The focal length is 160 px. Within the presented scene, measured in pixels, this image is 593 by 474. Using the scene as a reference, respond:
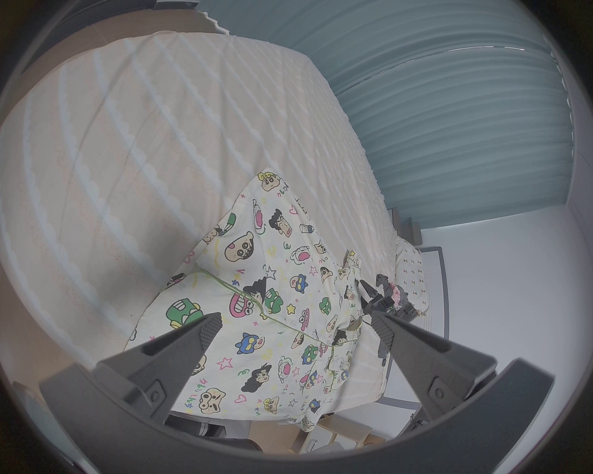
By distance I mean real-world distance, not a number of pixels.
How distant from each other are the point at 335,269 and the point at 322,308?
0.120 m

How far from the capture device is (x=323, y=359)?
352 mm

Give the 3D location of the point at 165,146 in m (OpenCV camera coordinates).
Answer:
(-0.190, -0.132, 0.172)

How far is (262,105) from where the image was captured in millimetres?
328

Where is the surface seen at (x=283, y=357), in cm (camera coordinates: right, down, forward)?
(-2.2, 23.6, 26.8)

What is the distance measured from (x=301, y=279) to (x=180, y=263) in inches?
9.41

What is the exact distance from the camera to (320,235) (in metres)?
0.423

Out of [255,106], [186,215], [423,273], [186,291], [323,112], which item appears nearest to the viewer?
[186,291]

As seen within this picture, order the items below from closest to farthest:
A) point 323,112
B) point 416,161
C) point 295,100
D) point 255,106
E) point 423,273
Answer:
point 255,106 < point 295,100 < point 323,112 < point 416,161 < point 423,273

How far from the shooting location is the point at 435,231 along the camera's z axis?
1495mm

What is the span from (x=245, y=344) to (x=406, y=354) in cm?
23.8

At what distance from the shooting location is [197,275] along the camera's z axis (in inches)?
7.09

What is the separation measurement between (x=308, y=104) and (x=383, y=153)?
1.029 metres

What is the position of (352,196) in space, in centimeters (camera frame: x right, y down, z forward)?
(24.3, -17.4, 65.1)

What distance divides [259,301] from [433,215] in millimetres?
2054

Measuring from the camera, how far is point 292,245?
34.0 cm

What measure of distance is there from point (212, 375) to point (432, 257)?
1.907 meters

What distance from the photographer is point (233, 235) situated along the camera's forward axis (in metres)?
0.231

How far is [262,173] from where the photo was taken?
29.7 centimetres

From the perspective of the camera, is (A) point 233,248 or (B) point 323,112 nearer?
(A) point 233,248

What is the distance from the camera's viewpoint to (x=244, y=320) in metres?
0.222

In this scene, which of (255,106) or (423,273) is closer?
(255,106)

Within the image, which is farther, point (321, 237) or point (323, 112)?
point (323, 112)
